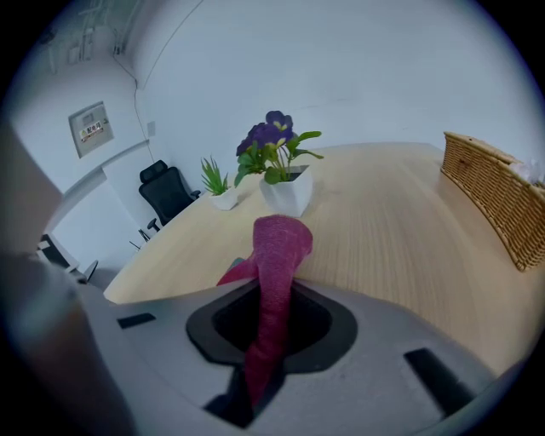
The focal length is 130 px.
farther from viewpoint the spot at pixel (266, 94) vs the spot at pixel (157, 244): spot at pixel (266, 94)
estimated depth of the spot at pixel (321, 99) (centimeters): 48.6
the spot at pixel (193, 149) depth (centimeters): 106.2
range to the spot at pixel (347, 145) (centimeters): 52.9
